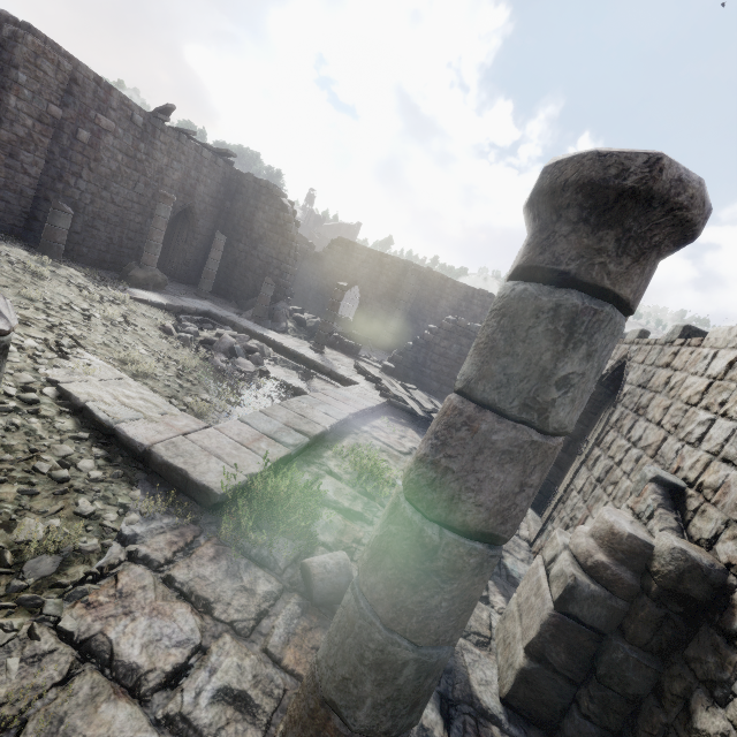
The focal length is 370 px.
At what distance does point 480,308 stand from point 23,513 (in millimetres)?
26312

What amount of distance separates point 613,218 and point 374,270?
93.1 ft

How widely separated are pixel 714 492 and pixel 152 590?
549cm

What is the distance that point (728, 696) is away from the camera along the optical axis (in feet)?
8.61

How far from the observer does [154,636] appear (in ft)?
10.1

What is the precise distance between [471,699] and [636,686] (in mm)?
1506

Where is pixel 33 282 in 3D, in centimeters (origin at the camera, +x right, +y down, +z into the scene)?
(-757, -194, 834)

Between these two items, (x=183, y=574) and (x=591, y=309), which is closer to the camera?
(x=591, y=309)

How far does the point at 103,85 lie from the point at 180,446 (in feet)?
52.8

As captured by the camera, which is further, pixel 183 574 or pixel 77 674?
pixel 183 574

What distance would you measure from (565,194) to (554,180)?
3.2 inches

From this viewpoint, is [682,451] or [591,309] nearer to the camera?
[591,309]

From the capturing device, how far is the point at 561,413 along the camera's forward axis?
1352mm

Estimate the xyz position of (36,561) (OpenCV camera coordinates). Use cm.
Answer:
(-287, 167, 319)

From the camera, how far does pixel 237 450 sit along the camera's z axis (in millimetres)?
5656

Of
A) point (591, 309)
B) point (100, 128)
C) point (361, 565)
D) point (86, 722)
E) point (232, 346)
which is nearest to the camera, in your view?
point (591, 309)

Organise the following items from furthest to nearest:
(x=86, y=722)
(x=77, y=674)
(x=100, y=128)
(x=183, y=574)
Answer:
1. (x=100, y=128)
2. (x=183, y=574)
3. (x=77, y=674)
4. (x=86, y=722)

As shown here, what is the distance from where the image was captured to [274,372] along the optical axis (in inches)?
479

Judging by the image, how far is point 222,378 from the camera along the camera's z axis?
9.41 metres

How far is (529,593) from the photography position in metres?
4.29

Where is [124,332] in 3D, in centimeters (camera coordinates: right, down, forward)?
(-575, -86, 870)

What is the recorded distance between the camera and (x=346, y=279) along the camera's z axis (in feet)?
96.6

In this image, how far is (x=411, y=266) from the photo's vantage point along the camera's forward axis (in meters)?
27.5
